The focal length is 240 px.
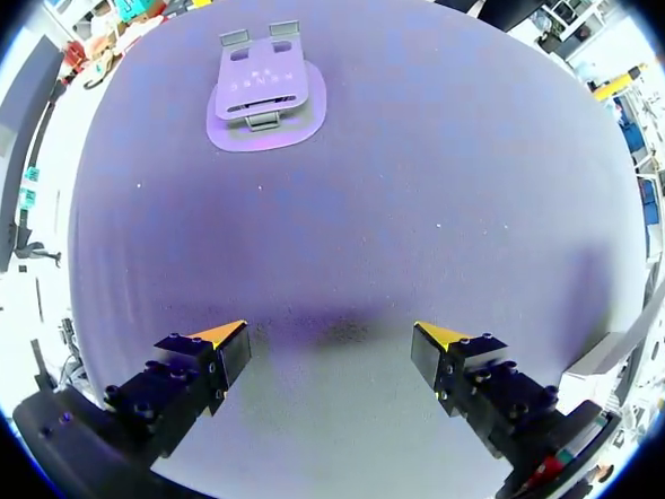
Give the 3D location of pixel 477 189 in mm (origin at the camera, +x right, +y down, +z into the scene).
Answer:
(101, -41, 141)

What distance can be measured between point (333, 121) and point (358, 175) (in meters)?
0.041

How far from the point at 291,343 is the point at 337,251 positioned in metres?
0.059

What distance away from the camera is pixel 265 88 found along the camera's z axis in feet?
0.378

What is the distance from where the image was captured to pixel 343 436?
0.416 feet

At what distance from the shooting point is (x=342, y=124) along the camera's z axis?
0.137m

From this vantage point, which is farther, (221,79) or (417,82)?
(417,82)

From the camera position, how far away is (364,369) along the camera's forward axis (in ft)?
0.427

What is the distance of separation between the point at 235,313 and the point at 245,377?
4.2 cm

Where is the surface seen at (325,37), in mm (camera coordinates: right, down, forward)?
(-6, -175, 140)

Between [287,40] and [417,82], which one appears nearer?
[287,40]

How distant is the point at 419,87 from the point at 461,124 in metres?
0.043

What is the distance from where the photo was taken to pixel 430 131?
0.141 metres

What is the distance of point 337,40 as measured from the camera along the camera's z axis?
0.140m

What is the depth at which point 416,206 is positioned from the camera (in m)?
0.137

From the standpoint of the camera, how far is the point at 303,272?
13.1cm

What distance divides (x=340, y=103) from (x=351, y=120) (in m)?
0.016

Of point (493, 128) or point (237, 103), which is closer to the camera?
point (237, 103)

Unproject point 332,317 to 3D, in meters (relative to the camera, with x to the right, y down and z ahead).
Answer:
(0.000, 0.038, 0.131)

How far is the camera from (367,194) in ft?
0.444

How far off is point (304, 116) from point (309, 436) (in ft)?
0.698
